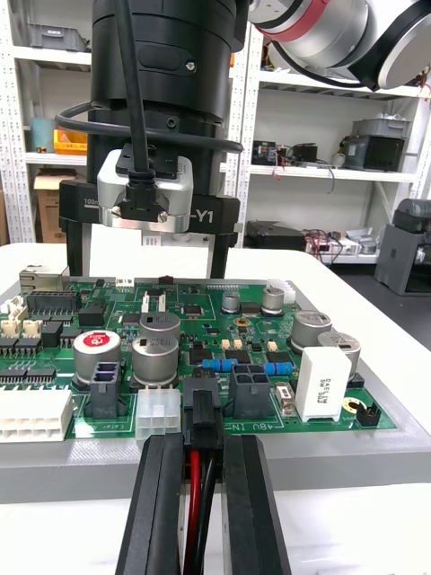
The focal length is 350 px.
Of the two, pixel (91,356) and pixel (175,295), which one is farther back?
1: pixel (91,356)
2: pixel (175,295)
=> 2
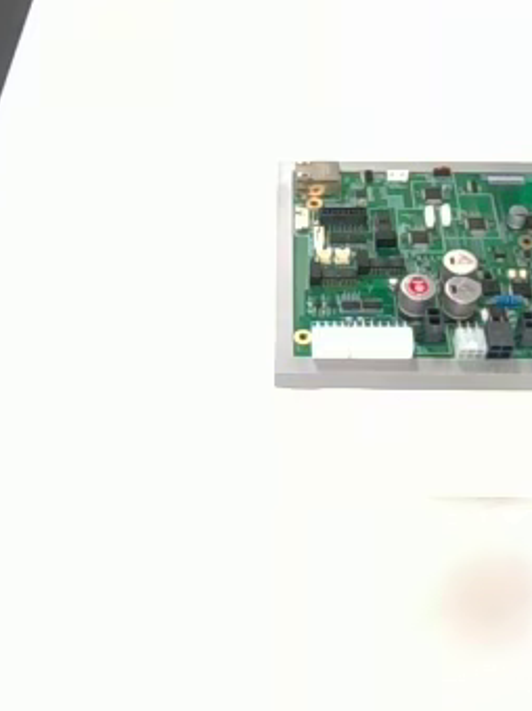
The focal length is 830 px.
Of the two, pixel (419,47) and pixel (191,546), which one is farther back?
1: pixel (419,47)
2: pixel (191,546)
=> 1
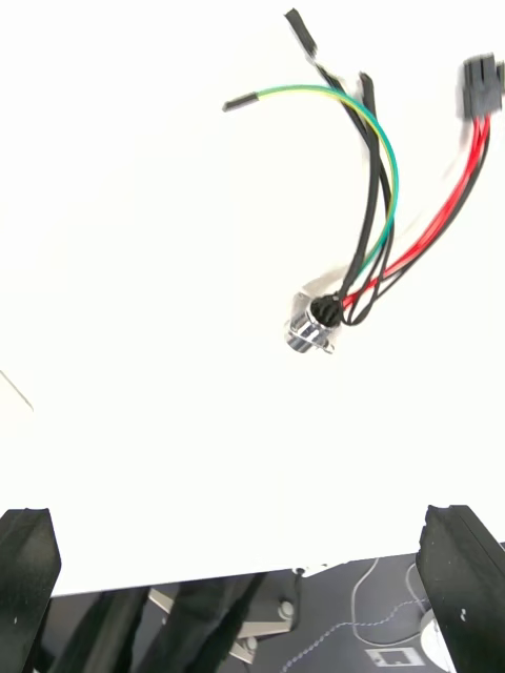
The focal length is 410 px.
Of the two, pixel (109,362) and pixel (452,261), which one is farther back?
1: pixel (452,261)
2: pixel (109,362)
=> 2
